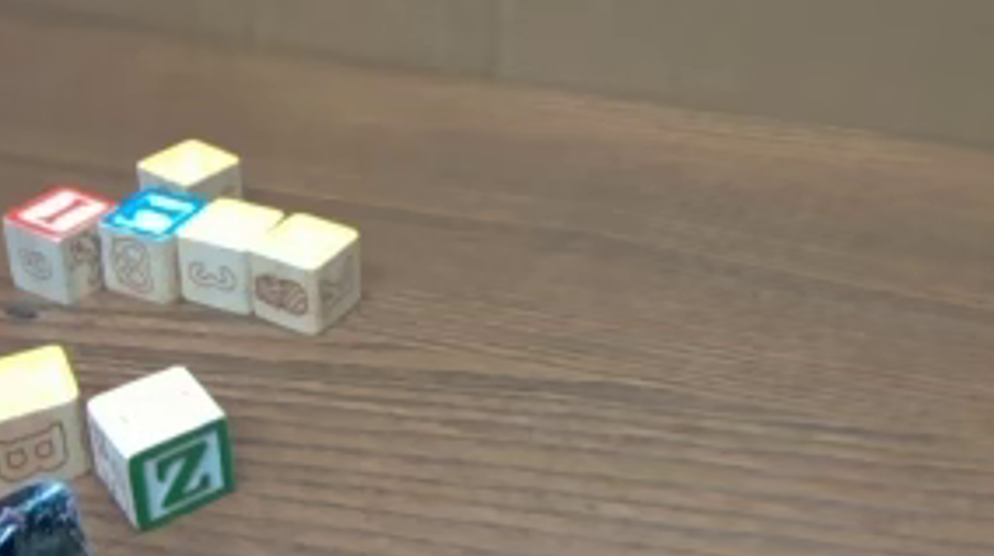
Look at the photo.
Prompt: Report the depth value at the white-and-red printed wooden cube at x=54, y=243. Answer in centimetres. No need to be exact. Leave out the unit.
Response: 42

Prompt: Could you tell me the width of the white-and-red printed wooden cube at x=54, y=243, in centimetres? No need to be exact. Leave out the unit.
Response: 3

